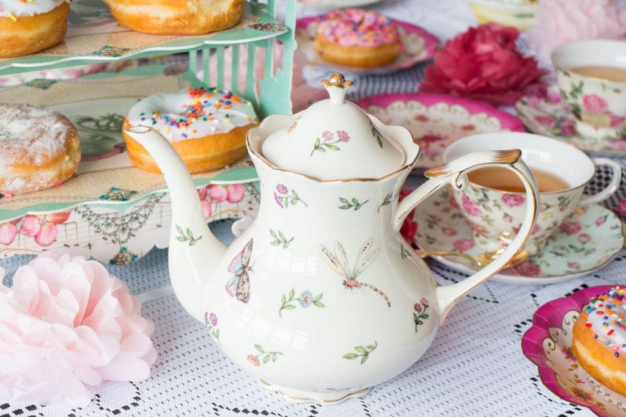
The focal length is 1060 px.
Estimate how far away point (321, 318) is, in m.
0.585
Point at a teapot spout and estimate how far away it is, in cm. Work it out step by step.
Location: (185, 224)
Endpoints: (157, 132), (202, 319)
Apparent size = sqrt((202 - 157)^2 + (319 - 132)^2) = 192 px
True size ≈ 11.4 cm
Distance from the camera = focal length * true size / apparent size = 1060 * 11.4 / 192 = 62.9 cm
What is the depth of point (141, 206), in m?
0.712
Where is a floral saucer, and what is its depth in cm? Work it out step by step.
Location: (439, 120)
Endpoints: (356, 104), (525, 130)
Apparent size = sqrt((525 - 356)^2 + (130 - 104)^2) = 171 px
True size ≈ 14.6 cm
Distance from the camera = focal length * true size / apparent size = 1060 * 14.6 / 171 = 90.5 cm
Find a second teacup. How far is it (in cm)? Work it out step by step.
Location: (510, 204)
Endpoints: (450, 202), (621, 176)
Apparent size = sqrt((621 - 450)^2 + (202 - 176)^2) = 173 px
True size ≈ 12.2 cm
Distance from the camera = focal length * true size / apparent size = 1060 * 12.2 / 173 = 74.8 cm
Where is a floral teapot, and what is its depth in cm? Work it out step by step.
Location: (320, 253)
Endpoints: (189, 312), (521, 162)
Apparent size = sqrt((521 - 189)^2 + (312 - 162)^2) = 364 px
True size ≈ 20.4 cm
Distance from the camera = focal length * true size / apparent size = 1060 * 20.4 / 364 = 59.4 cm
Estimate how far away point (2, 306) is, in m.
0.607
